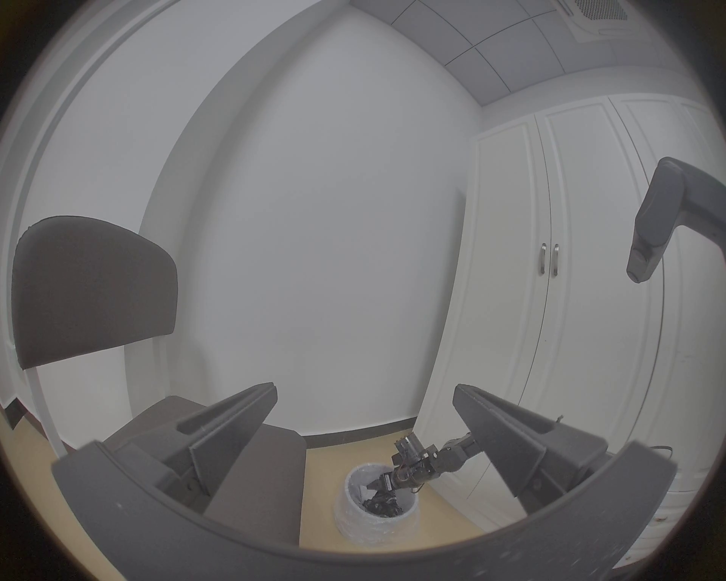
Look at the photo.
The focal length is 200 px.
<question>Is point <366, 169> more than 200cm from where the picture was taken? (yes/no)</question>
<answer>No</answer>
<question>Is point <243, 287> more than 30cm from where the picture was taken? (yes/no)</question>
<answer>Yes</answer>
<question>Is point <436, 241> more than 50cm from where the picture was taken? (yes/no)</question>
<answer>Yes</answer>
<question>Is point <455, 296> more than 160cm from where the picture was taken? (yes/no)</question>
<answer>No</answer>
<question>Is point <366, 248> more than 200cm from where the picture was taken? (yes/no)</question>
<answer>No</answer>
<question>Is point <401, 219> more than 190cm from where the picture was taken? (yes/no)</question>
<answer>No</answer>
